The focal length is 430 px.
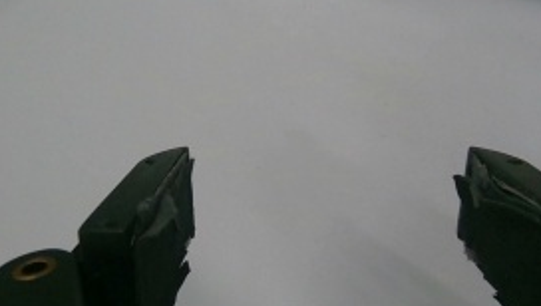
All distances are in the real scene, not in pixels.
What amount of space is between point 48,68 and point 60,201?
0.328 feet

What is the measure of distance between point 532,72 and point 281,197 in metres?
0.12

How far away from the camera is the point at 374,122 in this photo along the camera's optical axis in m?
0.18

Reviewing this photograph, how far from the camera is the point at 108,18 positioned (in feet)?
0.92

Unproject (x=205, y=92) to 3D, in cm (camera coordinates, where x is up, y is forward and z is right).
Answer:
(3.1, 22.3, -3.3)

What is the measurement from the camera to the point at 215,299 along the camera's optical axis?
0.17 meters

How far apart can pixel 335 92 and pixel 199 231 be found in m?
0.09

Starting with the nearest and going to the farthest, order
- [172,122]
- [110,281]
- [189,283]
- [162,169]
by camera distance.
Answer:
1. [110,281]
2. [162,169]
3. [189,283]
4. [172,122]

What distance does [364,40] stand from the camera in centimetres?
20.7

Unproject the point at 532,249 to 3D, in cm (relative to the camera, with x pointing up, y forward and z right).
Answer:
(-1.7, 7.3, 4.6)

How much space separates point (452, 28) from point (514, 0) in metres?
0.03

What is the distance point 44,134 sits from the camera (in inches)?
9.65

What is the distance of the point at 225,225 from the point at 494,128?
0.12 meters

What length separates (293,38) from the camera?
0.731ft

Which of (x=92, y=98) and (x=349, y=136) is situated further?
(x=92, y=98)

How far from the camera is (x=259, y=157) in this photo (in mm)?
194

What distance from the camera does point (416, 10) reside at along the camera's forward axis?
0.675 ft

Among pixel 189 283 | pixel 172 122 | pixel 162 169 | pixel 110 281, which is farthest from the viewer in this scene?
pixel 172 122

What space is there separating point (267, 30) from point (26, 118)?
0.15m

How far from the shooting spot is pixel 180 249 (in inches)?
3.49

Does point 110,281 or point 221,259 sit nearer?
point 110,281

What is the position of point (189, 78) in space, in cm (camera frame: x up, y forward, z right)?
(3.9, 23.1, -4.2)

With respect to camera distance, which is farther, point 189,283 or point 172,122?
point 172,122
